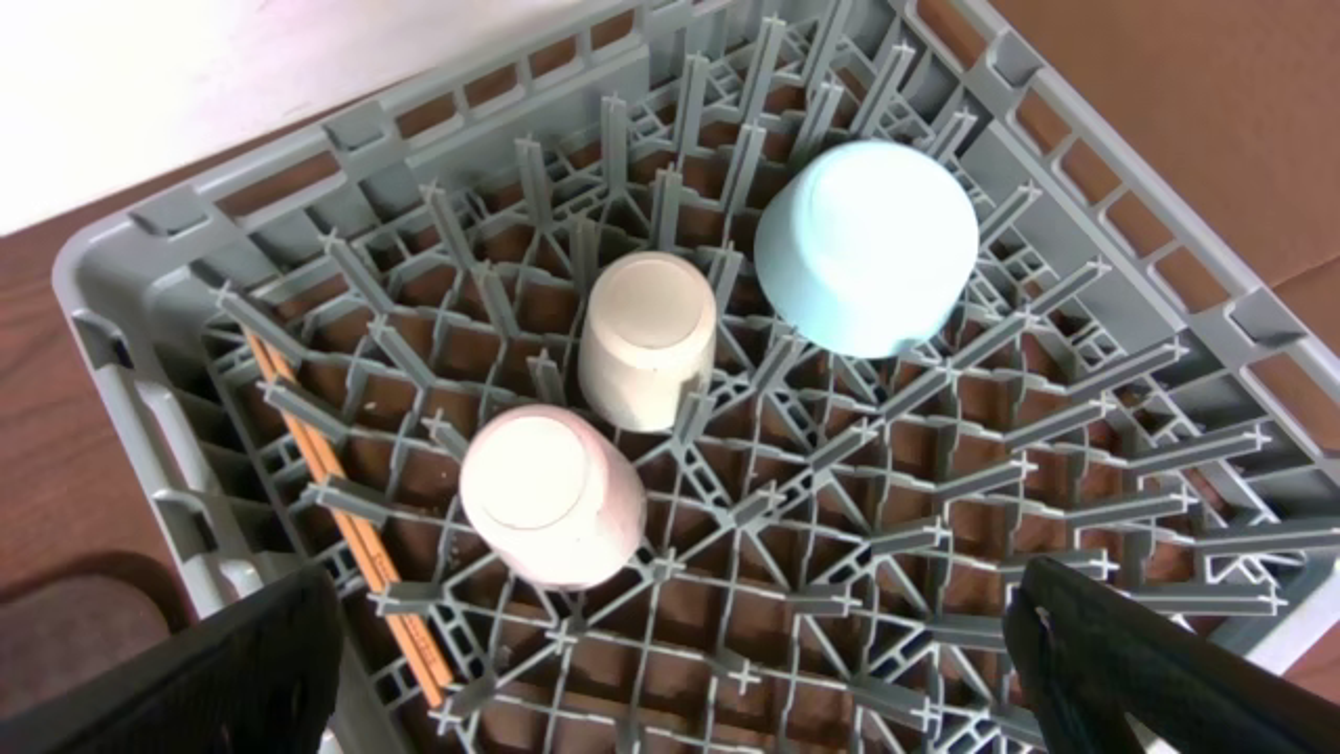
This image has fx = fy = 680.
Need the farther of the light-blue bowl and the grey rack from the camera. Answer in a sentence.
The grey rack is farther.
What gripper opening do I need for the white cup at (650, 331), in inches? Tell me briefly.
Around 2.3 inches across.
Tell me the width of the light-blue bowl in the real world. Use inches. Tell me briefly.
Best guess: 4.4 inches.
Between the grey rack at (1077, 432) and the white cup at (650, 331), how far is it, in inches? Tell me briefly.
Roughly 10.5 inches.
